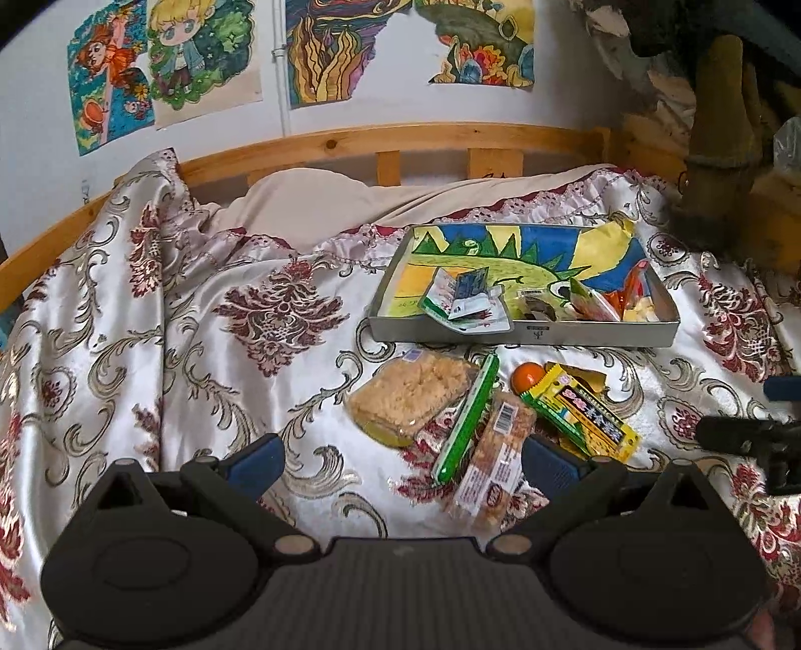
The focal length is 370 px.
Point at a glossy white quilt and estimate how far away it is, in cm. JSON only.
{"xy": [211, 320], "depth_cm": 39.1}
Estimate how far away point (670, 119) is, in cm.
43.8
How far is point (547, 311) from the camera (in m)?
0.355
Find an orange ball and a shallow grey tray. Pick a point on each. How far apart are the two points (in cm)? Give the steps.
Orange ball: at (528, 376), depth ≈ 31.9 cm
Shallow grey tray: at (591, 334), depth ≈ 35.0 cm
Gap in the image plane ≈ 9.1 cm
Depth gap = 35.0 - 31.9 = 3.1 cm
Straight-line distance = √(gap in the image plane² + depth gap²) = √(9.1² + 3.1²) = 9.6 cm
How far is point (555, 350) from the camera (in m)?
0.366
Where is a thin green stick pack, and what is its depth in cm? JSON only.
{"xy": [468, 420], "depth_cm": 30.3}
